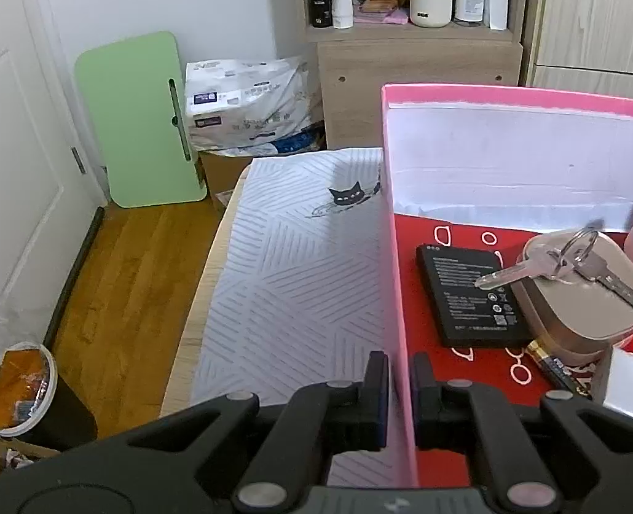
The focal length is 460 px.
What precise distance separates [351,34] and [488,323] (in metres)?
0.85

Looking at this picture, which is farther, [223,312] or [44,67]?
[44,67]

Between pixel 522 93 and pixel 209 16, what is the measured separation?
1.19 m

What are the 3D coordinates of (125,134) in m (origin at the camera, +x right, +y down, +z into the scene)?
(-0.636, -0.392, 1.372)

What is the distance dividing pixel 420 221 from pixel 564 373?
0.12m

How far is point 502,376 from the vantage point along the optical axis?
19.3cm

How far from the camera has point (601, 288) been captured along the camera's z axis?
20.4 centimetres

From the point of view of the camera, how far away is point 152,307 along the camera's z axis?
1233 mm

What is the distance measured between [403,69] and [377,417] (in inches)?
37.27

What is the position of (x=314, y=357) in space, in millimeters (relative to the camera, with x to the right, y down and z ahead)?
(-2, 53, 238)

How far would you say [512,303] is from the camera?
0.22 meters

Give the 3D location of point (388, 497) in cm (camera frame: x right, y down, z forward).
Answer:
(0.9, 3.4, 5.8)

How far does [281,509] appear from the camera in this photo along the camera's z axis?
57mm

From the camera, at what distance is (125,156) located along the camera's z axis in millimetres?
1427

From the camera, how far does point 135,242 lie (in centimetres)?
143.0

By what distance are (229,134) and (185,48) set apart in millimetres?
345

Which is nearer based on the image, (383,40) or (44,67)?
(383,40)

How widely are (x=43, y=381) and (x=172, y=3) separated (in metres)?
1.03

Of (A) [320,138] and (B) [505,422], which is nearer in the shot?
(B) [505,422]

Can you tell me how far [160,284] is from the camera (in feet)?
4.24

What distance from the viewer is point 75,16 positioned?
1.13m

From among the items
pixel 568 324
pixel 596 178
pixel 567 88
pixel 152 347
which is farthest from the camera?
pixel 152 347

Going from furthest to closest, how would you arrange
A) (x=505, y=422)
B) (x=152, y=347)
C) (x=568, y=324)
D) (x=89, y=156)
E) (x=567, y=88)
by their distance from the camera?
(x=89, y=156) > (x=152, y=347) > (x=567, y=88) > (x=568, y=324) > (x=505, y=422)
